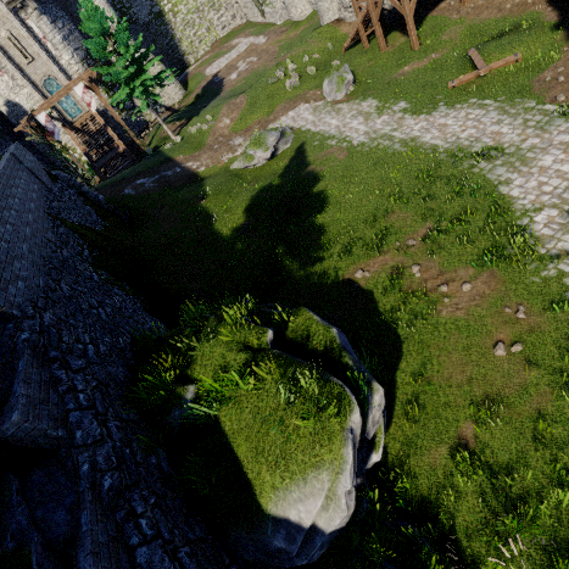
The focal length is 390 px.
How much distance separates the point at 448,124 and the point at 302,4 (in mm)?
32671

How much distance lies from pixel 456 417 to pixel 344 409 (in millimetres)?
3675

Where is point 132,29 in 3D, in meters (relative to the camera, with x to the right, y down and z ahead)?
(-18.30, -30.45, 50.52)

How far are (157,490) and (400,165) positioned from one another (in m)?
15.3

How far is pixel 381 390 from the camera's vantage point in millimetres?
7842

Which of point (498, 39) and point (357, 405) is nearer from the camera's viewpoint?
point (357, 405)

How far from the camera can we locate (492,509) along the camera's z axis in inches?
287

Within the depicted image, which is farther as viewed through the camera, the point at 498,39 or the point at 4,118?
the point at 4,118

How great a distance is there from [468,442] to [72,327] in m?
9.73

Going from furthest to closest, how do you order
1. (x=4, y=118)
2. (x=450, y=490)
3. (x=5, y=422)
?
(x=4, y=118), (x=450, y=490), (x=5, y=422)

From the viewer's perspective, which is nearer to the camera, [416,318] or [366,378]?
[366,378]

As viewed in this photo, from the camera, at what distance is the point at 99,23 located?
2977 centimetres

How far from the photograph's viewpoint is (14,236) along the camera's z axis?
11431 millimetres

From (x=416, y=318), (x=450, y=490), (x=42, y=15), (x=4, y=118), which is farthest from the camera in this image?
(x=4, y=118)

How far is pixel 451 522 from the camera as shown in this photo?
24.2 feet

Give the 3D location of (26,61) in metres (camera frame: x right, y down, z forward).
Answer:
(-23.65, -20.22, 38.37)

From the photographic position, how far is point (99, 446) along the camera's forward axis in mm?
6928

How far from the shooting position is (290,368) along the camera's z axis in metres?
7.63

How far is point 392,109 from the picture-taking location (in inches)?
819

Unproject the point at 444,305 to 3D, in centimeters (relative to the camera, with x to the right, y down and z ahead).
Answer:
(463, 65, 1115)

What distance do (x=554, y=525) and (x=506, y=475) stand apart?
1.14 metres

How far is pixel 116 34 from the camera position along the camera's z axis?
3148 cm

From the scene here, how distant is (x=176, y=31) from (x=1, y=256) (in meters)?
52.9
